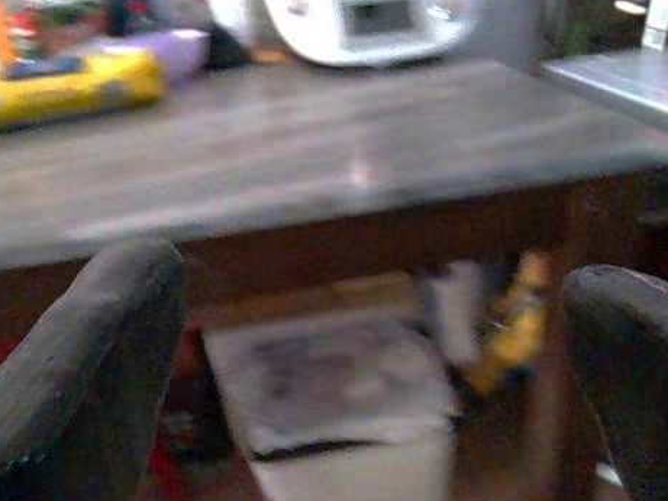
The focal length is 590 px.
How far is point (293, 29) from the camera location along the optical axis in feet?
2.45

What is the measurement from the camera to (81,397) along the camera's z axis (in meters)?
0.06

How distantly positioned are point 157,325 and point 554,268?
503 mm

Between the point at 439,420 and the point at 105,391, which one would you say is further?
the point at 439,420

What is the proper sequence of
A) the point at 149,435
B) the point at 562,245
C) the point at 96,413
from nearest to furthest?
the point at 96,413, the point at 149,435, the point at 562,245

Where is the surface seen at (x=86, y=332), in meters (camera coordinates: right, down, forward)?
(-0.030, 0.010, 0.070)

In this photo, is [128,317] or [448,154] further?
[448,154]

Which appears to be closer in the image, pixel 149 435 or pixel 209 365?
pixel 149 435

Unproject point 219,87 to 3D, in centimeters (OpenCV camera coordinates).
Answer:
(-14.6, -20.9, 74.7)

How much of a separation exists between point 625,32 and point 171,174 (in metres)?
0.68

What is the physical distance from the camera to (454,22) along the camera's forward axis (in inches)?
29.43

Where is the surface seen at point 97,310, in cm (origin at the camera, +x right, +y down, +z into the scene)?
(-3.0, 0.8, 7.4)

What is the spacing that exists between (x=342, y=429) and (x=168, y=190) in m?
0.51

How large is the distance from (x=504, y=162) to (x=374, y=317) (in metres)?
0.60

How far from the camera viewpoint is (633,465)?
8.1cm

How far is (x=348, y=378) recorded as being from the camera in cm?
90.4

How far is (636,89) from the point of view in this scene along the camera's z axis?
580 millimetres

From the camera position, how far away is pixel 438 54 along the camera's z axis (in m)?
0.76

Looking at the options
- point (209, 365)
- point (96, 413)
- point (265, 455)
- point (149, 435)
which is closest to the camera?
point (96, 413)

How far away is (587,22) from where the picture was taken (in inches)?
34.66

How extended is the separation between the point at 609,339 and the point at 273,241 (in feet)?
1.14

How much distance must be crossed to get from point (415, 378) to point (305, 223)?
53.8 cm

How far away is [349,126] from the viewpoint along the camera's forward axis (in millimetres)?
546
